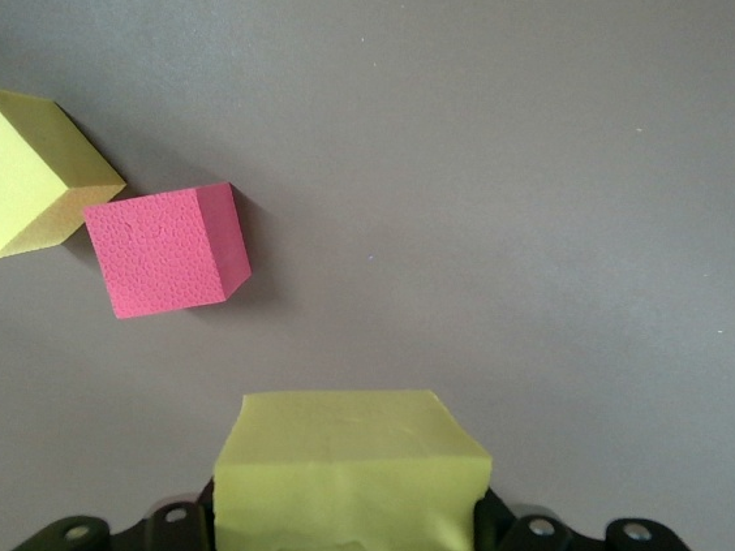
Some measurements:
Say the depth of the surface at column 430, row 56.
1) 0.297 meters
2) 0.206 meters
1
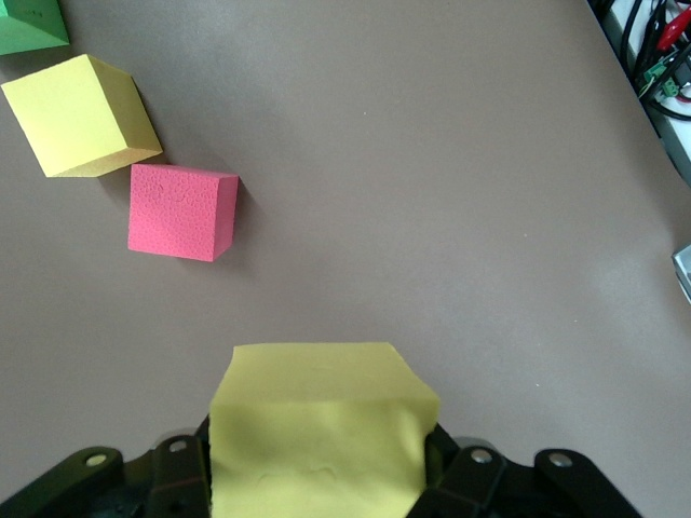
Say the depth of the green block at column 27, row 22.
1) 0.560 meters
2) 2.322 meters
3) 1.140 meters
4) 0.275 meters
4
